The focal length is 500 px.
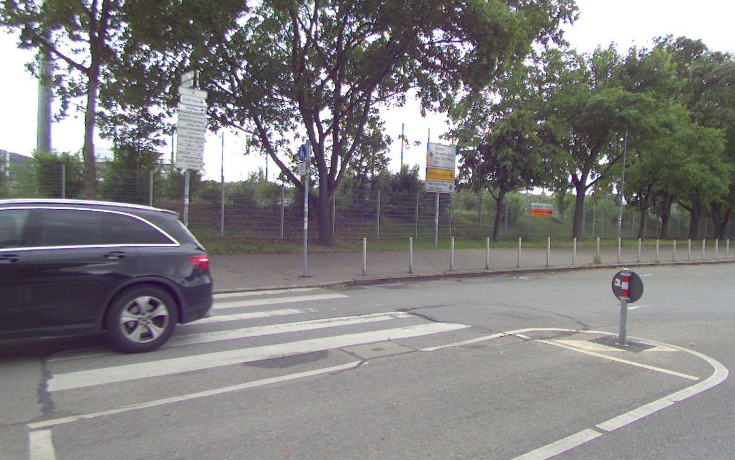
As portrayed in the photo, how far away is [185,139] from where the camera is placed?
1028cm

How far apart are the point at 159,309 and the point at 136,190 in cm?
1322

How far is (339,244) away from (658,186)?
109 ft

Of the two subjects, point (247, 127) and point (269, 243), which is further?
point (247, 127)

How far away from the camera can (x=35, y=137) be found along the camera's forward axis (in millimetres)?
19766

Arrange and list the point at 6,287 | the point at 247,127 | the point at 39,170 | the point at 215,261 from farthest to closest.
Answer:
the point at 247,127 → the point at 39,170 → the point at 215,261 → the point at 6,287

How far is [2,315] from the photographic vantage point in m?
4.63

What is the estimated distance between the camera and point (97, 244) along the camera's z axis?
5183 millimetres

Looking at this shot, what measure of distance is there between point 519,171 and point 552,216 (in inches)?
591

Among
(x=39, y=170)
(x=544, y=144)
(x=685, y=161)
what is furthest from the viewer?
(x=685, y=161)

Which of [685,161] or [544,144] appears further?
[685,161]

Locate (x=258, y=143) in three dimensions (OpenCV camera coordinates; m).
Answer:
(-4.75, -3.61, 21.27)

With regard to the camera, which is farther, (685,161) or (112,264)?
(685,161)

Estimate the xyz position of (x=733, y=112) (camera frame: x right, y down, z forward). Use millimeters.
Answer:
(27205, -8442, 38526)

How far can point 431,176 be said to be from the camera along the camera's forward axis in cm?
2181

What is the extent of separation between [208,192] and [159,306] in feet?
50.2

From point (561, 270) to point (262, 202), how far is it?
12603mm

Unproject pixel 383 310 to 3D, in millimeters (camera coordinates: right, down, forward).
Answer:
(263, 1281, 8323)

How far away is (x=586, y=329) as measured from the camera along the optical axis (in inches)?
286

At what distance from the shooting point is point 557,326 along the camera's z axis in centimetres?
746

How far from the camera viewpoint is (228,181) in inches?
818

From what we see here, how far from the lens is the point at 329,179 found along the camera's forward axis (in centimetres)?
1954

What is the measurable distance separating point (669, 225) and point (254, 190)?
4815cm
